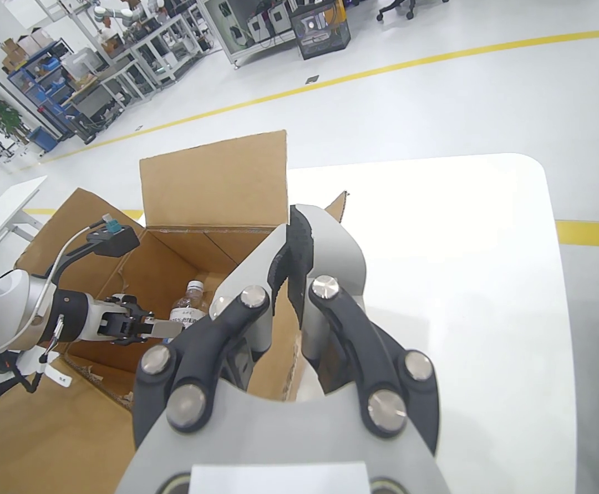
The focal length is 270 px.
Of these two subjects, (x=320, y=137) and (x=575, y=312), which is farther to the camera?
(x=320, y=137)

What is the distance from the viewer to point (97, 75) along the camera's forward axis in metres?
3.863

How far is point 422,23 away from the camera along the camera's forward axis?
2.160 metres

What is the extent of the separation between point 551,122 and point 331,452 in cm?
167.9

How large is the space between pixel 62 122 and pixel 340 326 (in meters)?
6.177

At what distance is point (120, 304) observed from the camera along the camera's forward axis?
0.324m

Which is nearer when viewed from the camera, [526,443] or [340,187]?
[526,443]

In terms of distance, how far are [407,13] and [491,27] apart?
3.179 ft

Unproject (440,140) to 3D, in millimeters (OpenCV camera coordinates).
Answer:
(728, -552, 1313)

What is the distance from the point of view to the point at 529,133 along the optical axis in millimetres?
1122

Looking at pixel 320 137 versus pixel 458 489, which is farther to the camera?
pixel 320 137

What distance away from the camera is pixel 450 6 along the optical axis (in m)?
2.164

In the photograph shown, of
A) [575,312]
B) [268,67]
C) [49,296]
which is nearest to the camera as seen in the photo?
[49,296]

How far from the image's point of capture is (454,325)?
33.9cm

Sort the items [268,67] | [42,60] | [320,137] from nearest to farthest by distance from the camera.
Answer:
[320,137] < [268,67] < [42,60]

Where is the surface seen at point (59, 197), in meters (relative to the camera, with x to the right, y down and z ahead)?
(-3.022, -0.613, 3.092)

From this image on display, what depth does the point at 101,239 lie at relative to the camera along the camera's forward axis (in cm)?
31.3

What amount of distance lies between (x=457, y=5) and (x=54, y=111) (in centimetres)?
592.8

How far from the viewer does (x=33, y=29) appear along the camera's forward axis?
3628mm

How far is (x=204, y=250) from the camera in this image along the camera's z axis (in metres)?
0.452

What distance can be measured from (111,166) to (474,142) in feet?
12.503

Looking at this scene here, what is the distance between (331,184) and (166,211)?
332 millimetres

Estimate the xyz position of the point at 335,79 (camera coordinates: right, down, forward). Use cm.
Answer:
(30.8, -147.5, 217.7)
